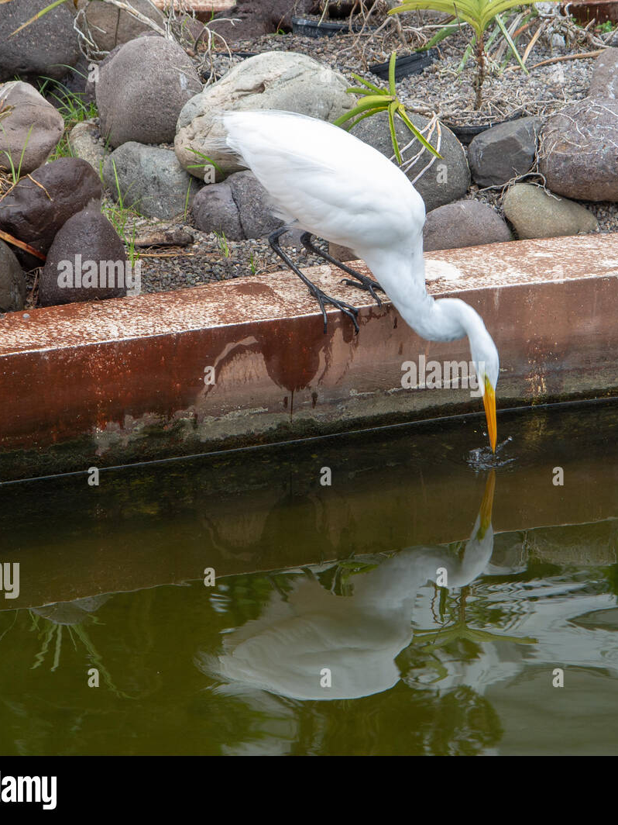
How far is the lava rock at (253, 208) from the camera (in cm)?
506.2
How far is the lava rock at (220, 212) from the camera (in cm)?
509.0
